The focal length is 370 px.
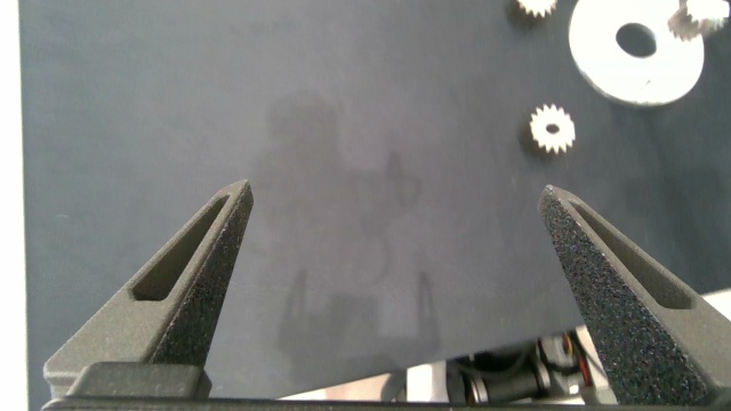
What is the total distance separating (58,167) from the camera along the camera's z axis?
13.07 inches

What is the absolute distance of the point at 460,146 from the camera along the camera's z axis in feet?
1.176

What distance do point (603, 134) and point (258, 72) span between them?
349mm

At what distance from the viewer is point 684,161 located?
0.368 metres

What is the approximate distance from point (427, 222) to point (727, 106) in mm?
340

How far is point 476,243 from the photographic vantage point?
1.118 feet

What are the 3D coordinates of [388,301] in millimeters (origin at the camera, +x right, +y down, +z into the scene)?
(21, 85, 326)

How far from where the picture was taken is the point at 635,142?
37.0 centimetres

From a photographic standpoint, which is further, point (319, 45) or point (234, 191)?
point (319, 45)

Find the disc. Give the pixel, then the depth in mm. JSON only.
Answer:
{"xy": [663, 69], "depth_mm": 378}

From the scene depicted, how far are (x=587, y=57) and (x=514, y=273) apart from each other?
0.237 metres

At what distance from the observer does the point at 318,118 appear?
356 mm

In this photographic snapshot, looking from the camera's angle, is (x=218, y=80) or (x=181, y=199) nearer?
(x=181, y=199)

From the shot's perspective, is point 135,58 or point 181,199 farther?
point 135,58

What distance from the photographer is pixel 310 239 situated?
13.12 inches

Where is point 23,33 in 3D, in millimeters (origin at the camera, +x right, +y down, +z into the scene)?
(-330, -166, 356)

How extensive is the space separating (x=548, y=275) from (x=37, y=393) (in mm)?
442

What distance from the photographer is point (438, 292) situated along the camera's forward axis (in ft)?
1.083
